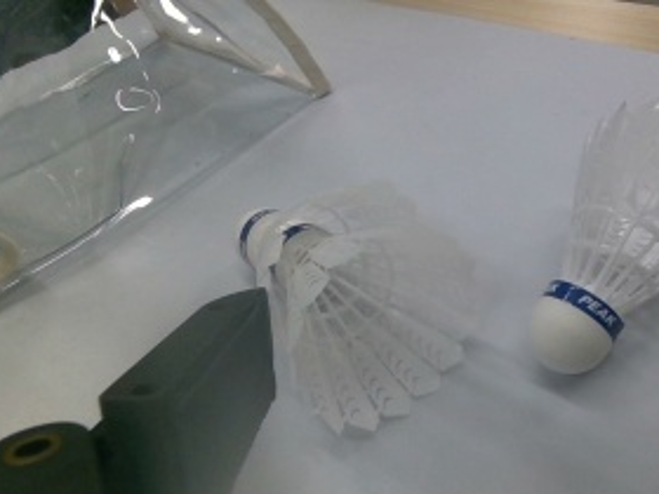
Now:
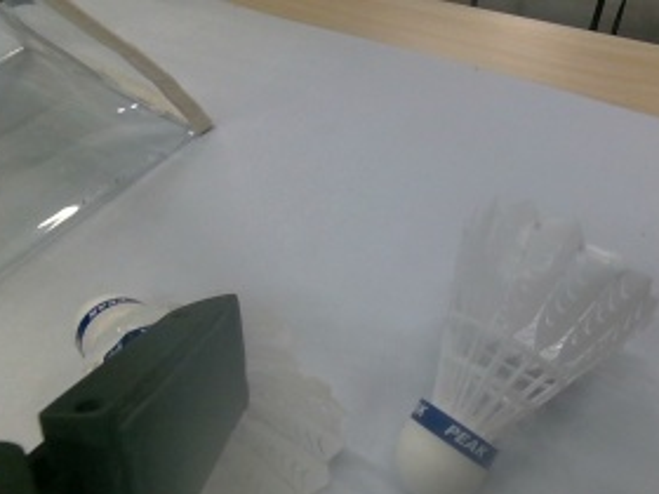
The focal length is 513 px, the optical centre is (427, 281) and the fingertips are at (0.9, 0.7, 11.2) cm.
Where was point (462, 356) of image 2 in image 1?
[591, 240]
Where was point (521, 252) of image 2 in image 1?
[649, 143]
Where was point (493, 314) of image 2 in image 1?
[622, 199]
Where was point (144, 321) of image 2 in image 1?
[302, 220]
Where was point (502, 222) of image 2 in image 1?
[631, 121]
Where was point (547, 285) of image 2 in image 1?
out of view
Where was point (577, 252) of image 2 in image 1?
out of view
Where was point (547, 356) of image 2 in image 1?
out of view
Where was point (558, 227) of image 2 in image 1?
out of view
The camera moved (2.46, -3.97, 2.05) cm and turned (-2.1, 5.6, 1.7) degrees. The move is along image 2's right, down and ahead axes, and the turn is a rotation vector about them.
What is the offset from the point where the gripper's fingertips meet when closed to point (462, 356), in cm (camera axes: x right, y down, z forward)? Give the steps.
Same point in image 1: (591, 240)
Lens distortion: small
With the camera's turn undone = (591, 240) rotated by (2.1, -5.6, -1.7) degrees = (536, 218)
Disparity in y = 218 - 356 = -138 px
Pixels from centre = 218 - 281 = -63 px
Depth = (focal length · move down - pixels from centre · move ahead) / disparity = (513 · (-3.97) - (-63) · 2.05) / (-138) = (-2036.61 - (-129.15)) / (-138) = -1907.46 / (-138) = 13.8 cm
Right of the camera = (x - centre x) · depth / focal length = (462 - 427) · 13.8 / 513 = 0.9 cm
Down from the camera = (y - centre y) · depth / focal length = (356 - 281) · 13.8 / 513 = 2.0 cm
Offset = (right, down, depth) - fingertips = (0.9, 2.0, 13.8) - (0.9, 0.7, 11.2) = (0.0, 1.3, 2.6) cm
Between the fingers? no
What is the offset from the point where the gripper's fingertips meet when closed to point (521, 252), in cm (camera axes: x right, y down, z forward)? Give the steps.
Same point in image 1: (649, 143)
Lens distortion: small
With the camera's turn undone = (649, 143) rotated by (2.1, -5.6, -1.7) degrees = (589, 122)
Disparity in y = 122 - 252 = -130 px
Pixels from centre = 122 - 281 = -159 px
Depth = (focal length · move down - pixels from centre · move ahead) / disparity = (513 · (-3.97) - (-159) · 2.05) / (-130) = (-2036.61 - (-325.95)) / (-130) = -1710.66 / (-130) = 13.2 cm
Right of the camera = (x - centre x) · depth / focal length = (521 - 427) · 13.2 / 513 = 2.4 cm
Down from the camera = (y - centre y) · depth / focal length = (252 - 281) · 13.2 / 513 = -0.7 cm
Offset = (right, down, depth) - fingertips = (2.4, -0.7, 13.2) - (0.9, 0.7, 11.2) = (1.5, -1.4, 2.0) cm
Between the fingers? no
